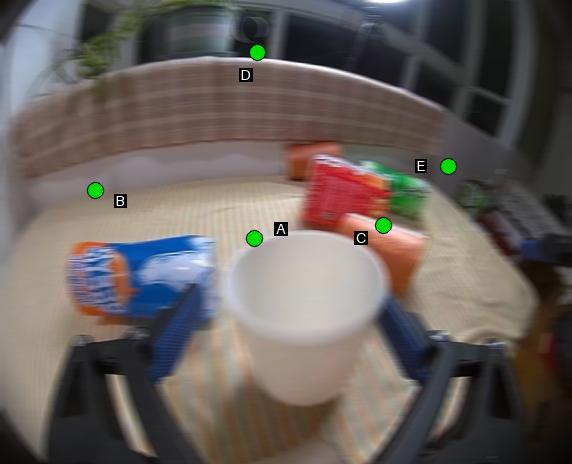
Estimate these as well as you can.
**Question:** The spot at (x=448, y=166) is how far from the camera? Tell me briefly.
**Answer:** Its depth is about 53.7 cm.

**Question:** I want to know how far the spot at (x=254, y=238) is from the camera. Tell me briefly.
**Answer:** I'd say 25.2 cm.

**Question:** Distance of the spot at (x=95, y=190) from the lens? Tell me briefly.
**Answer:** Estimated at 27.7 cm.

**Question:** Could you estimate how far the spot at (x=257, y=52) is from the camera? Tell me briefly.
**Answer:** About 80.1 cm.

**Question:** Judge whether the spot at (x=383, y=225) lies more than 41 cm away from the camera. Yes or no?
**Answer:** No.

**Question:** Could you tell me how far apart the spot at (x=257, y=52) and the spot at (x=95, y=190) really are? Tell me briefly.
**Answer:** Estimated: 94.9 cm.

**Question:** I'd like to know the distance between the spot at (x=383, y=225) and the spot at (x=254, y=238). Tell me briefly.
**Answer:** About 13.8 cm.

